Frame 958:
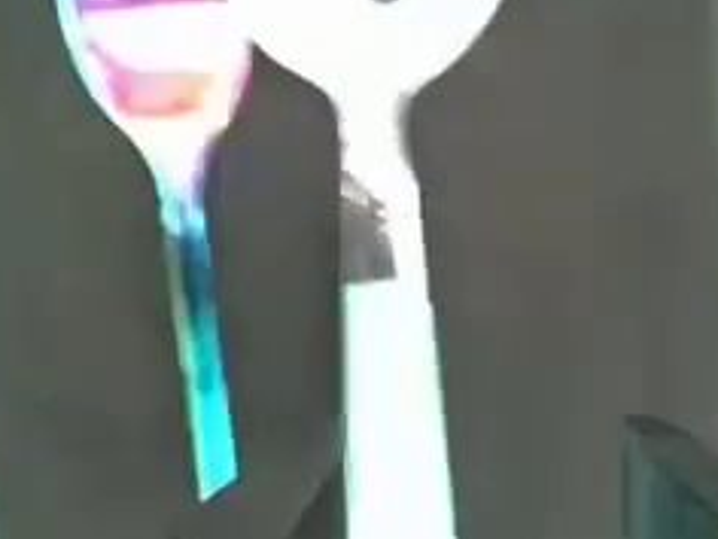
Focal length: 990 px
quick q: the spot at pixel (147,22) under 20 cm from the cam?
yes

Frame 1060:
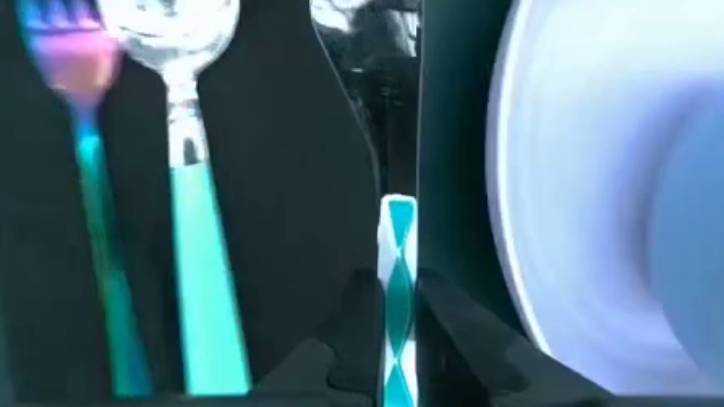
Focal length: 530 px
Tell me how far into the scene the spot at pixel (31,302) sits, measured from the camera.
It's about 16.1 cm away.

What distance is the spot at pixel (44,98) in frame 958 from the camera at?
That's 13.8 cm.

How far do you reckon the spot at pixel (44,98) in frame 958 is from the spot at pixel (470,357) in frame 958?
It's about 7.4 cm.

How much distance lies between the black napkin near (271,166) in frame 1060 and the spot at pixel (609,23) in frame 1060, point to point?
That's roughly 14.5 cm.

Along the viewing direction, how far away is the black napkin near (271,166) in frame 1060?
Its depth is about 17.9 cm.

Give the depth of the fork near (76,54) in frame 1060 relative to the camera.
Around 15.8 cm.

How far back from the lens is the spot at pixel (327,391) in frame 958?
It's about 15.2 cm away.

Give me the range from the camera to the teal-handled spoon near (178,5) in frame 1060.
Somewhere near 15.9 cm.

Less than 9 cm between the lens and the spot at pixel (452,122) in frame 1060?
no

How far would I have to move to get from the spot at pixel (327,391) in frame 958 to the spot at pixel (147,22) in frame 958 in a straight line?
5.9 cm

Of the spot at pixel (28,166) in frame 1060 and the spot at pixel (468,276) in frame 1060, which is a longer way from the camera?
The spot at pixel (468,276) in frame 1060 sits farther back.

